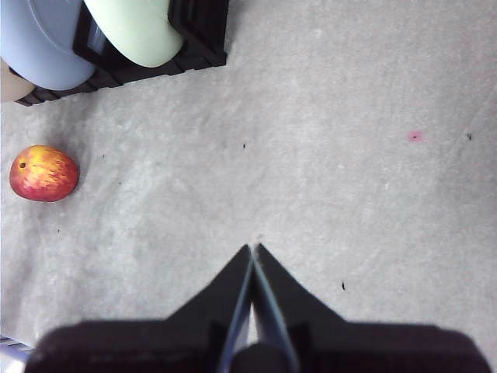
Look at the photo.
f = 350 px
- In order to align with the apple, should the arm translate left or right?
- left
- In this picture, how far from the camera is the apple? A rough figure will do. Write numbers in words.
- forty-three centimetres
